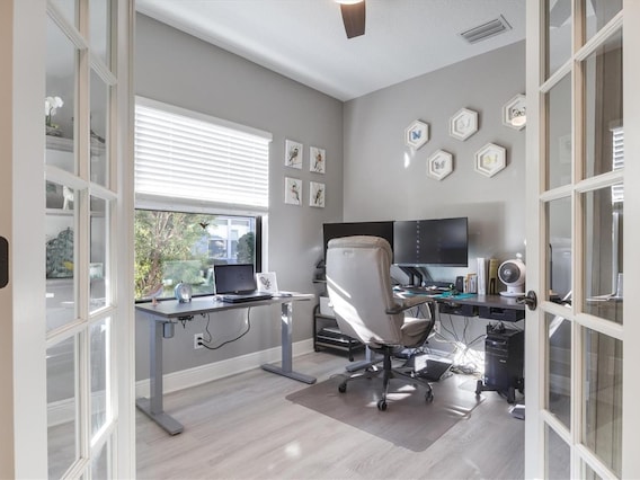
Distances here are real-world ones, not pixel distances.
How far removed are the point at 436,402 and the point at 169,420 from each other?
1.79 meters

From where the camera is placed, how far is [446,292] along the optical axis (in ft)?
10.4

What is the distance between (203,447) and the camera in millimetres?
2112

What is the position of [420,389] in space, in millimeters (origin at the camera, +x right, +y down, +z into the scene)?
(782, 1153, 2859)

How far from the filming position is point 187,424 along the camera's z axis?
240cm

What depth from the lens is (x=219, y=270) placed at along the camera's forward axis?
3.07 metres

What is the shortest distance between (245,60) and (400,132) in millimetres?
1696

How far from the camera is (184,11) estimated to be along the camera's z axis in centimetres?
279

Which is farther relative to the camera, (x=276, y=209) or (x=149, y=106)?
(x=276, y=209)

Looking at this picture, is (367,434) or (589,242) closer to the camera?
(589,242)

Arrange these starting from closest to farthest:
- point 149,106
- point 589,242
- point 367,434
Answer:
point 589,242 → point 367,434 → point 149,106

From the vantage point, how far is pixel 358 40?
3.09 meters

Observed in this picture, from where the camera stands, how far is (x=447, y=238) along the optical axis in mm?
3301

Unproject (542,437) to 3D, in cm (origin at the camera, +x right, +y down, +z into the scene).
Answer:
(73, 64, 119)

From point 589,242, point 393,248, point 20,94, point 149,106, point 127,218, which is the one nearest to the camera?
point 20,94

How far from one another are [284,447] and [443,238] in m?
2.15

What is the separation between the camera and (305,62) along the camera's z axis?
11.5ft

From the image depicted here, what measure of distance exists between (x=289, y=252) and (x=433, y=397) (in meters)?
1.92

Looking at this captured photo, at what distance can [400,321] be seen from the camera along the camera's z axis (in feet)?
8.40

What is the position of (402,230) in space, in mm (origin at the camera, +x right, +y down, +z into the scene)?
(812, -94, 3619)

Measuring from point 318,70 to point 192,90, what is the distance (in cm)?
125

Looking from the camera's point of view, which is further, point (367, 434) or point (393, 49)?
point (393, 49)

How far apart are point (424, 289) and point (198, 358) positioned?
204cm
